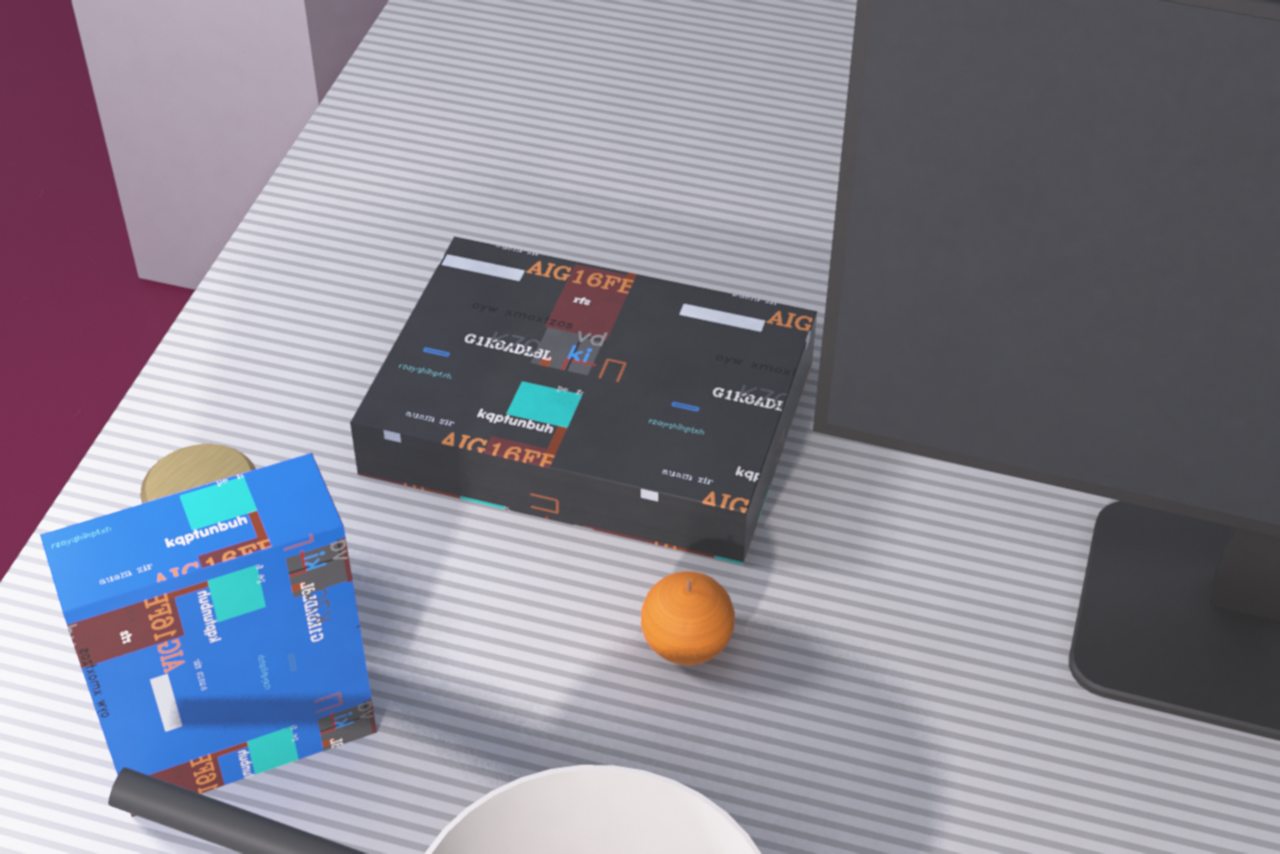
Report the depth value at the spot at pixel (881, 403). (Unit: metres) approx. 1.23 meters
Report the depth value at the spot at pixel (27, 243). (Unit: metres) approx. 2.67 meters
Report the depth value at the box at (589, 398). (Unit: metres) approx. 1.35 meters
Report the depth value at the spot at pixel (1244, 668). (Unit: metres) approx. 1.25 meters
